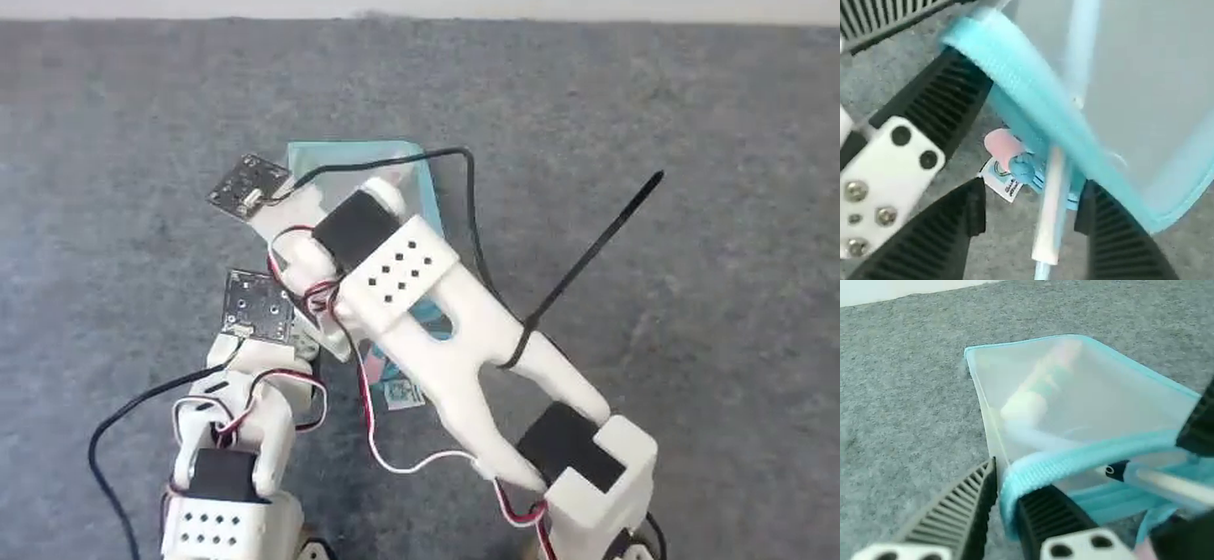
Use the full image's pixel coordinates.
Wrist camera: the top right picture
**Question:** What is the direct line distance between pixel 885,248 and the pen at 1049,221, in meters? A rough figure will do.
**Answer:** 0.07 meters

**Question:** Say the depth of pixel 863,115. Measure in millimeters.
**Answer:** 215 millimeters

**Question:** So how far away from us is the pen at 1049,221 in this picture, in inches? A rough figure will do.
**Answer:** 6 inches

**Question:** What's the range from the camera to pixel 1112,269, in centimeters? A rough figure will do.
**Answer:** 9 centimeters

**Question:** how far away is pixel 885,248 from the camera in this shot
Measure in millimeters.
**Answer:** 92 millimeters

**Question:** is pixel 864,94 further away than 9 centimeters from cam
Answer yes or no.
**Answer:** yes

